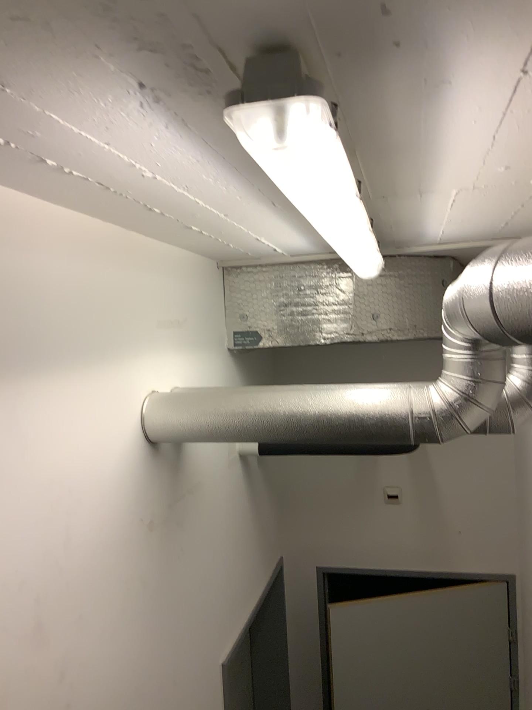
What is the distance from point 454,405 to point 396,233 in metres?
0.67

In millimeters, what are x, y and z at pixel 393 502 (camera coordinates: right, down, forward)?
(670, 806, 3078)

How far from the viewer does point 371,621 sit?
9.23ft

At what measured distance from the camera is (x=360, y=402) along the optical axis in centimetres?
149

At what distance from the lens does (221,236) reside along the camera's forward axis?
1.77 metres

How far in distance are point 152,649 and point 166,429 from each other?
0.60 metres

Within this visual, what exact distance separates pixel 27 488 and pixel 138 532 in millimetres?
517

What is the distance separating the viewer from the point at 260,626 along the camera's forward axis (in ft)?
10.1

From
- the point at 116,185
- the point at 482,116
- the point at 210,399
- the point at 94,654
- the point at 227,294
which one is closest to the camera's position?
the point at 482,116

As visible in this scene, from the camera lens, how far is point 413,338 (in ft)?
9.75

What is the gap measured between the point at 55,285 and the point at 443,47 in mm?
911

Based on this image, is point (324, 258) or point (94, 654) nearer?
point (94, 654)

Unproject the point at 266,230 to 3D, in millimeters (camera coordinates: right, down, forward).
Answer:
(3, -338, 1708)

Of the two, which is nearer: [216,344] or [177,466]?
[177,466]

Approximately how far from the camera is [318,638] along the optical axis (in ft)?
10.5

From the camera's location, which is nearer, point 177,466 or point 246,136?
point 246,136

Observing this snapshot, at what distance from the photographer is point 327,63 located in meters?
0.66

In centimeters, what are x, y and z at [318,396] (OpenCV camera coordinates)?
(14, 13, 154)

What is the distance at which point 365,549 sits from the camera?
312 centimetres

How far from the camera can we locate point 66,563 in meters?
1.24

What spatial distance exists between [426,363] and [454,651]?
4.68 feet

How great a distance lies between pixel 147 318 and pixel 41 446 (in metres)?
0.60

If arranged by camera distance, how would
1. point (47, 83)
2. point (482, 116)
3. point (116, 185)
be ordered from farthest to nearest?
point (116, 185) → point (482, 116) → point (47, 83)
